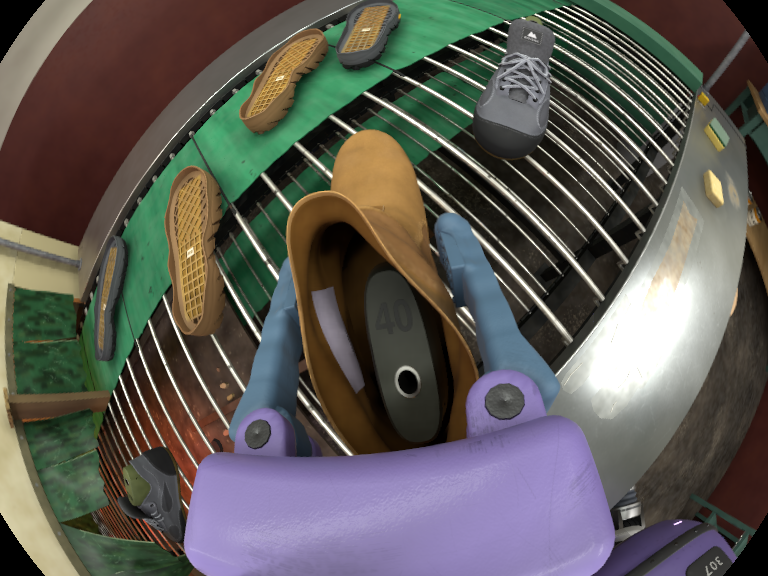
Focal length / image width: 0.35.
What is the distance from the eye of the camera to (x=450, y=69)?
1.112 ft

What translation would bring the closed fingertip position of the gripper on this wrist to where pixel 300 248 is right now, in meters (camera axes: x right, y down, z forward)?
(-0.025, 0.001, -0.043)

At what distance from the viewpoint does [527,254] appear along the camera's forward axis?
968 millimetres

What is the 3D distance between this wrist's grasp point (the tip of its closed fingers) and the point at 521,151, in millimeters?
272

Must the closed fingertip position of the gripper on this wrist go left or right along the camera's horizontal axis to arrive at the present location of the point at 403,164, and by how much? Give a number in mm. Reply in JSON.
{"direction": "right", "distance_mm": 20}

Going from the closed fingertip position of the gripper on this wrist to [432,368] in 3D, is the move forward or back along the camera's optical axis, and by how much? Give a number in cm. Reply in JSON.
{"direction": "back", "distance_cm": 2.1}

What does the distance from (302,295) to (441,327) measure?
0.088 m

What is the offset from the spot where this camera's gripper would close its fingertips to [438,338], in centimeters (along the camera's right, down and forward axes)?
(3.5, 4.3, 1.1)

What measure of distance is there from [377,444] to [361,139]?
231 mm

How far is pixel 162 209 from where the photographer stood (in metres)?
0.405

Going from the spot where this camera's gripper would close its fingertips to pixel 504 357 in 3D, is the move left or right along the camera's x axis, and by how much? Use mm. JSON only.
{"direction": "right", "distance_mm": 36}

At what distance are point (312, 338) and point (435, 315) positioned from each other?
7.8 cm

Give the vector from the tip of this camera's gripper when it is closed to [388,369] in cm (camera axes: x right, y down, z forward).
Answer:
(0.7, 5.1, -1.8)

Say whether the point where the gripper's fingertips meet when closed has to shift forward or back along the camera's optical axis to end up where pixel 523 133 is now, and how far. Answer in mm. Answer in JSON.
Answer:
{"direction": "forward", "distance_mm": 123}

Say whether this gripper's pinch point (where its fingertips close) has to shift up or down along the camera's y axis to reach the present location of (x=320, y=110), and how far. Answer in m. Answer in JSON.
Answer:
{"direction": "up", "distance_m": 0.274}

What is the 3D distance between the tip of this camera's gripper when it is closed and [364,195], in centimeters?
6.3

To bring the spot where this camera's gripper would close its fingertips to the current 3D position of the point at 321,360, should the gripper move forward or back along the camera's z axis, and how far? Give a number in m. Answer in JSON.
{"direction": "back", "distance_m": 0.032}

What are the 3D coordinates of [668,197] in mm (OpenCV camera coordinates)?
(433, -138, 223)

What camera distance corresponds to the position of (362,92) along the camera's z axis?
13.97 inches

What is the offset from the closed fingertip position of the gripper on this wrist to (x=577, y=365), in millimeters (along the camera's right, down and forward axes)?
(213, 98, 94)
